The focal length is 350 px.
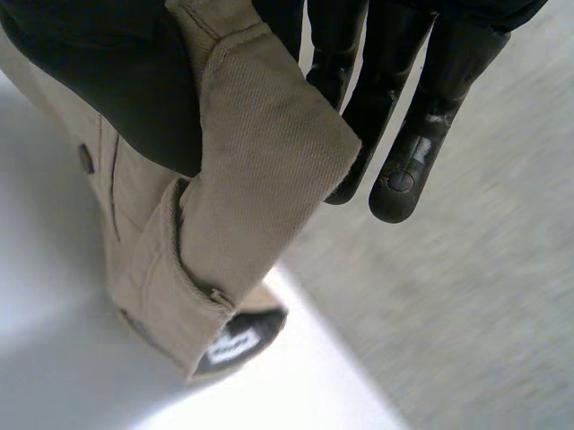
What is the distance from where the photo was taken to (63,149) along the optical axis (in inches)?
21.25

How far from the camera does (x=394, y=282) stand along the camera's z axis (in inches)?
24.29

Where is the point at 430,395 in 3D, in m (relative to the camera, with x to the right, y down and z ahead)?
(0.258, 0.322, 0.614)

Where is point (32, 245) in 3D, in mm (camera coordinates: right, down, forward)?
(-305, 41, 426)

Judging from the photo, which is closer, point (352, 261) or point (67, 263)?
point (67, 263)

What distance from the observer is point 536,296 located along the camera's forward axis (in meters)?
0.563

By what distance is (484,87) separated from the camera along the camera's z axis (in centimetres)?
56.0

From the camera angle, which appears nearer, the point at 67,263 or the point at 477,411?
the point at 67,263

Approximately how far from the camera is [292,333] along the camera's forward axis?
2.114 ft

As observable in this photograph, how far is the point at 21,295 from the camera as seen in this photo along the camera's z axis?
385 mm

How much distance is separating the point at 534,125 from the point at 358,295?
39.4cm

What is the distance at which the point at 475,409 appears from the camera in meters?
0.599

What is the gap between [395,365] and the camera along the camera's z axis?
621 millimetres

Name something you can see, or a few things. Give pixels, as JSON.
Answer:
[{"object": "small button", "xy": [85, 159]}, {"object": "dark label", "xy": [234, 343]}]

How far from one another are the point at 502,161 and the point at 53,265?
2.185 feet

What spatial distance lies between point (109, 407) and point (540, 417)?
648 millimetres

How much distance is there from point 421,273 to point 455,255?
6.2 centimetres

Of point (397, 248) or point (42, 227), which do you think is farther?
point (397, 248)
